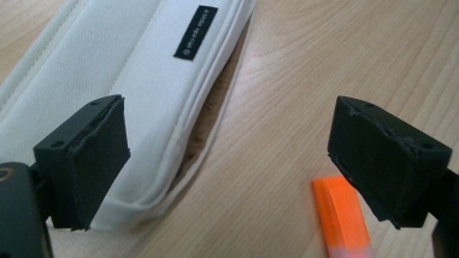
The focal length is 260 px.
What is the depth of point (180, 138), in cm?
16.0
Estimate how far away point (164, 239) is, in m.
0.150
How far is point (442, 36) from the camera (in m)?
0.231
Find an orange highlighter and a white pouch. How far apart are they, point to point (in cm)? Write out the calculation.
Orange highlighter: pixel (342, 220), depth ≈ 15.1 cm
White pouch: pixel (111, 48), depth ≈ 18.4 cm
Difference across the image ≈ 18.2 cm
Depth difference = 18.4 − 15.1 = 3.3 cm
Distance = √(difference across the image² + depth difference²) = √(18.2² + 3.3²) = 18.5 cm
